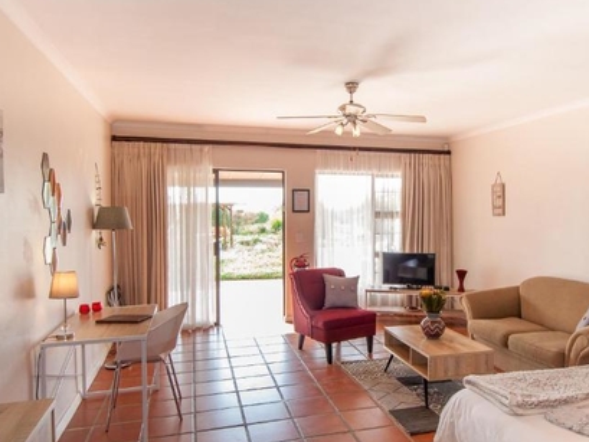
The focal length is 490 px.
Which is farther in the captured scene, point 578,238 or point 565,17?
point 578,238

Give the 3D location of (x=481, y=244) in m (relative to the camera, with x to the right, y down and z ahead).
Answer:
(2.49, 0.31, 6.27)

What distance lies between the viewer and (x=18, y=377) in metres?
2.85

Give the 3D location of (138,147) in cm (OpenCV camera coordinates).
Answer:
(-185, -88, 630)

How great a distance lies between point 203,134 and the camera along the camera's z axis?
649 centimetres

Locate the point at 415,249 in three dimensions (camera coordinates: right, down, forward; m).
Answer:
(1.76, 0.42, 6.95)

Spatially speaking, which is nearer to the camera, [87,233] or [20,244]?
[20,244]

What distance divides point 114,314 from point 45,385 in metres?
0.84

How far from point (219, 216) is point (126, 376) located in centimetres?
241

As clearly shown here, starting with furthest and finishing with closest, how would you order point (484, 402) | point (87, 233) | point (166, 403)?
point (87, 233) > point (166, 403) > point (484, 402)

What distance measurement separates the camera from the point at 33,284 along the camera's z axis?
3162 millimetres

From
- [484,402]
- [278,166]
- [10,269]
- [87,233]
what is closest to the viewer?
[484,402]

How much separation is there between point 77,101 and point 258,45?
1933 mm

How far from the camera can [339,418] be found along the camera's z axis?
3549 mm

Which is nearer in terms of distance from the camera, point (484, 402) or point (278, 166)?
point (484, 402)

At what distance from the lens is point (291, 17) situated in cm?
285

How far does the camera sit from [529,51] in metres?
3.22

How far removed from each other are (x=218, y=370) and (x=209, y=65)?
108 inches

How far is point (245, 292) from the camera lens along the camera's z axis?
8.90m

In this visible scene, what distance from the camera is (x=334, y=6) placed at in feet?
8.76

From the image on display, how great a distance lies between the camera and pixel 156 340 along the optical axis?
3.60 meters

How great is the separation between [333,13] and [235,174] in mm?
4927

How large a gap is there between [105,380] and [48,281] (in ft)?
5.18
